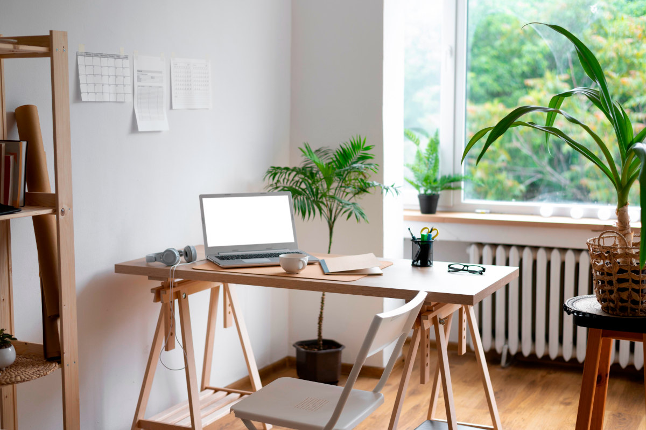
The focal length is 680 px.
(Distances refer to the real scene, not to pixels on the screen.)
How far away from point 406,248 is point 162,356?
1741mm

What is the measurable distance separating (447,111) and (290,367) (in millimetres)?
1756

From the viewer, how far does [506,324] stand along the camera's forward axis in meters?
3.88

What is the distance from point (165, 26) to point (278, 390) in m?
1.62

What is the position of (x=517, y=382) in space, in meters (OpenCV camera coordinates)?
(1.02, 0.87, 3.55)

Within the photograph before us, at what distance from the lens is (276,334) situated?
3754 millimetres

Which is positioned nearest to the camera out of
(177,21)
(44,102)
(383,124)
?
(44,102)

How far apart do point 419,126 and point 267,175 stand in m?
1.14

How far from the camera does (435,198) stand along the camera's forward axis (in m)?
3.96

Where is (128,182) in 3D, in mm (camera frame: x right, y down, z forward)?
(-783, -129, 2730)

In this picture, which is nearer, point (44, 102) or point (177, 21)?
point (44, 102)

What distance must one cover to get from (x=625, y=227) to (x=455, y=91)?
2164 millimetres

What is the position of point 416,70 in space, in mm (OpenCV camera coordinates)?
(568, -880, 4129)

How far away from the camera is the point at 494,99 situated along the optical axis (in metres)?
3.96

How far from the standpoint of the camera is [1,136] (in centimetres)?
212

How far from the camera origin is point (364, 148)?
10.6 ft

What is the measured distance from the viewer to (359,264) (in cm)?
254

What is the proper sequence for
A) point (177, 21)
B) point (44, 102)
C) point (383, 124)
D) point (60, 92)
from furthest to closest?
point (383, 124)
point (177, 21)
point (44, 102)
point (60, 92)

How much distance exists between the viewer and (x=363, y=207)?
141 inches

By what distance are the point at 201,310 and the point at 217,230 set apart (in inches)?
24.2

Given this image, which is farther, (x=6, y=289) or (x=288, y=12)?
(x=288, y=12)

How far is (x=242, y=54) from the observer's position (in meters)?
3.33
